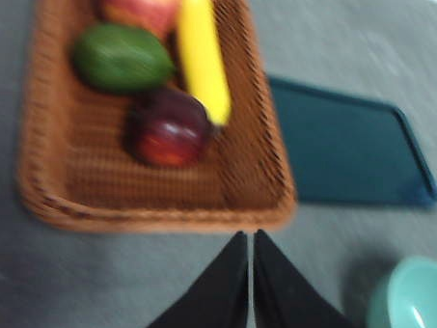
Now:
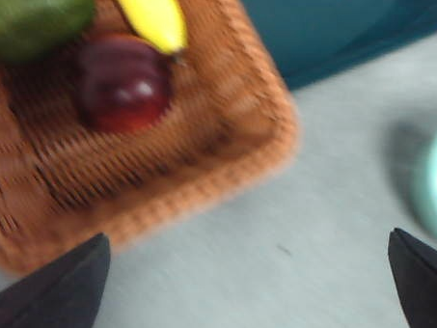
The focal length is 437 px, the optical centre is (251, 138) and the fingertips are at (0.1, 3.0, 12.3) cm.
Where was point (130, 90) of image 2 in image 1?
[184, 126]
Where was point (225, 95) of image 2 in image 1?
[237, 173]
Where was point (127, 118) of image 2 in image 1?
[168, 148]
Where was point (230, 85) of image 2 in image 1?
[246, 165]
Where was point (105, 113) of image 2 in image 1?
[155, 136]
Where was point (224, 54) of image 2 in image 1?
[250, 141]
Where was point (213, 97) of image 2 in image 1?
[225, 175]
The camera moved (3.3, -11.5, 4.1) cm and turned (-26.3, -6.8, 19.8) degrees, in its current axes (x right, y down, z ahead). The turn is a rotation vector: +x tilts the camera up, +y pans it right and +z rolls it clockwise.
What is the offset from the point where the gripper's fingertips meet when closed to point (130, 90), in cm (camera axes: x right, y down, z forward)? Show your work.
Match in image 1: (184, 126)
Lens distortion: small
With the camera's turn undone = (184, 126) rotated by (26.3, 6.8, -19.8) degrees = (194, -69)
Shift in y = -69 − 90 = -159 px
Pixels from centre = -69 − 138 = -207 px
Depth = (focal length × move down − pixels from centre × move ahead) ÷ shift = (437 × (-11.5) − (-207) × 4.1) ÷ (-159) = (-5025.5 − (-848.7)) ÷ (-159) = -4176.8 ÷ (-159) = 26.3 cm
Right of the camera = (x − centre x) × depth ÷ focal length = (130 − 251) × 26.3 ÷ 437 = -7.3 cm
Down from the camera = (y − centre y) × depth ÷ focal length = (90 − 138) × 26.3 ÷ 437 = -2.9 cm
From the fingertips = (right, down, depth) − fingertips = (-7.3, -2.9, 26.3) − (0.1, 3.0, 12.3) = (-7.4, -5.9, 14.0) cm
Would the fingertips close on that exact spot? no
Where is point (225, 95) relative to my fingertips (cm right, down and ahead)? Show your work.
Match in image 1: (237, 173)
Lens distortion: small
With the camera's turn undone = (237, 173) rotated by (26.3, 6.8, -19.8) degrees = (267, -39)
Shift in y = -39 − 95 = -134 px
Pixels from centre = -39 − 138 = -177 px
Depth = (focal length × move down − pixels from centre × move ahead) ÷ shift = (437 × (-11.5) − (-177) × 4.1) ÷ (-134) = (-5025.5 − (-725.7)) ÷ (-134) = -4299.8 ÷ (-134) = 32.1 cm
Right of the camera = (x − centre x) × depth ÷ focal length = (225 − 251) × 32.1 ÷ 437 = -1.9 cm
Down from the camera = (y − centre y) × depth ÷ focal length = (95 − 138) × 32.1 ÷ 437 = -3.2 cm
From the fingertips = (right, down, depth) − fingertips = (-1.9, -3.2, 32.1) − (0.1, 3.0, 12.3) = (-2.0, -6.2, 19.8) cm
Would the fingertips close on that exact spot? no
